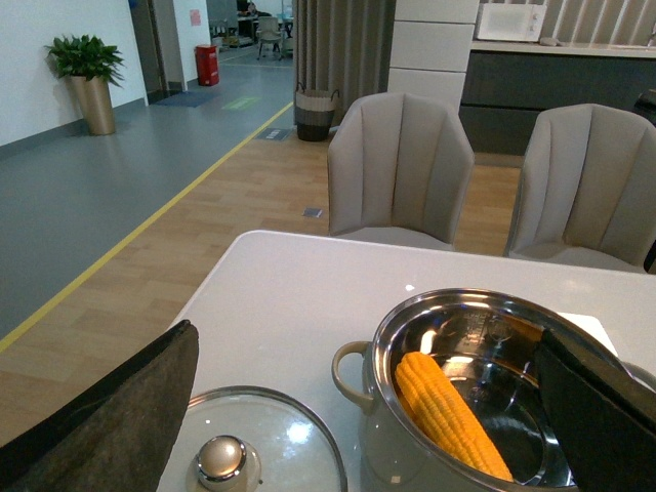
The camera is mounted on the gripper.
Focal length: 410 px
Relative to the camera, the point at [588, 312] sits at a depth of 681 mm.
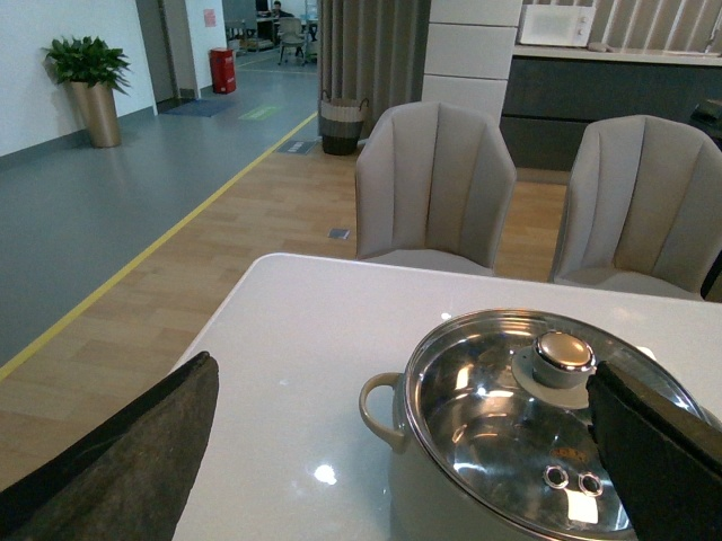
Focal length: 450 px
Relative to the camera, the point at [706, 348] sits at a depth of 678 mm.
